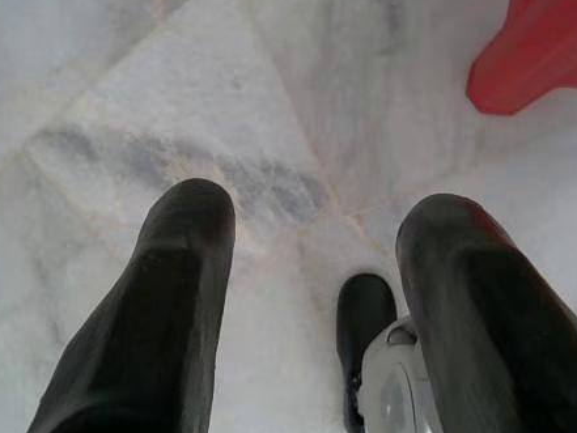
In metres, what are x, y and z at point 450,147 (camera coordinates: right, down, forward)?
(0.202, -0.087, 0.664)

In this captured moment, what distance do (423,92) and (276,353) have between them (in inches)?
14.83

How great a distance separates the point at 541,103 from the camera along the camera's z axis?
2.166ft

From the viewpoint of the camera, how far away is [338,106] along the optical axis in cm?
67.8

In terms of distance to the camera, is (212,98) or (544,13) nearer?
(544,13)

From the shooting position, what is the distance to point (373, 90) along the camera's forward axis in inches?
26.60

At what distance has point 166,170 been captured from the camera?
0.69 metres

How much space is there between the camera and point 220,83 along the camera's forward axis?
692mm

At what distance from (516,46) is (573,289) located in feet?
1.00

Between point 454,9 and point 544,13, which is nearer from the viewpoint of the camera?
point 544,13

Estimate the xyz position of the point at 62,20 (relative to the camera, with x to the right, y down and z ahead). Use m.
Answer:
(-0.314, -0.272, 0.717)

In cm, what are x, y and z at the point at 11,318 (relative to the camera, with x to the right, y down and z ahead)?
(-36.8, 13.6, 70.1)

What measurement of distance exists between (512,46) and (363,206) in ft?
0.81

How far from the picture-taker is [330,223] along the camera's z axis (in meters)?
0.67

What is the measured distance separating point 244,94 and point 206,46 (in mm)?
85

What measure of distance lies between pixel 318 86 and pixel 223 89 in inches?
4.92

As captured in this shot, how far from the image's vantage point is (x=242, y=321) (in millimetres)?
670

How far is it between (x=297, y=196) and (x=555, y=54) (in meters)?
0.33

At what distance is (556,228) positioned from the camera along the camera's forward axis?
65.2 centimetres

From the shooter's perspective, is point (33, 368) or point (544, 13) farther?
point (33, 368)

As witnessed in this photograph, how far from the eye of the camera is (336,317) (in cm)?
66.0
